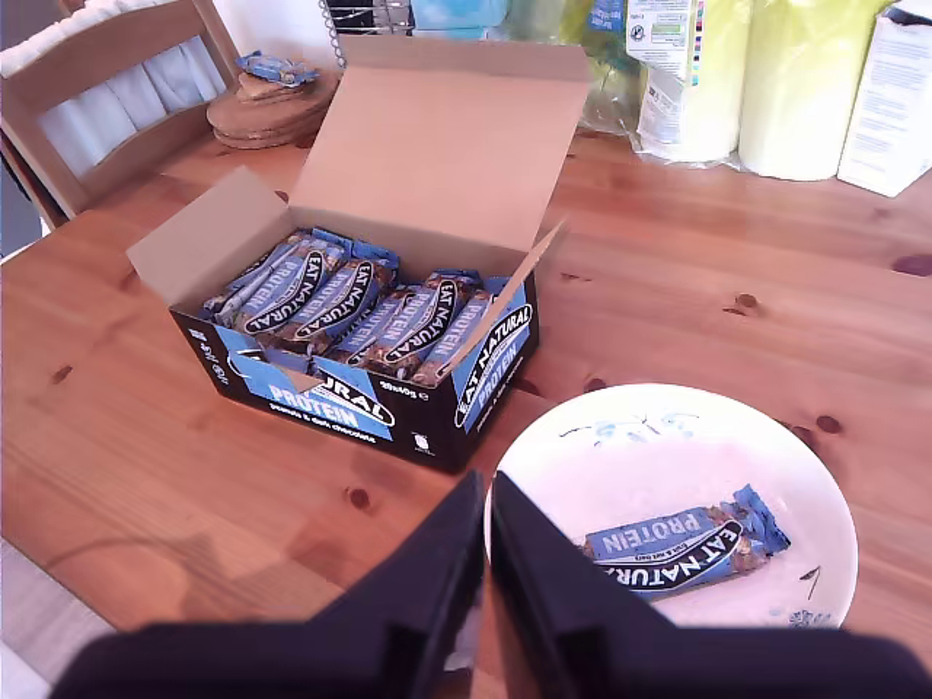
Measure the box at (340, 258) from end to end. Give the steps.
True size ≈ 32.9 cm
Opposite edges: (308, 426), (384, 37)
Apparent size = √((384 - 308)² + (426 - 37)²) = 396 px
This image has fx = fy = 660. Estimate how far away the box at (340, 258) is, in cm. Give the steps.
Distance from the camera = focal length · true size / apparent size = 660 · 32.9 / 396 = 54.8 cm
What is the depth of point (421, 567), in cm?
9.1
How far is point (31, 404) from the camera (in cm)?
57.5
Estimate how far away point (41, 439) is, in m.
0.542
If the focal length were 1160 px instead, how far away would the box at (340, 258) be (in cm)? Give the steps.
Distance from the camera = focal length · true size / apparent size = 1160 · 32.9 / 396 = 96.4 cm
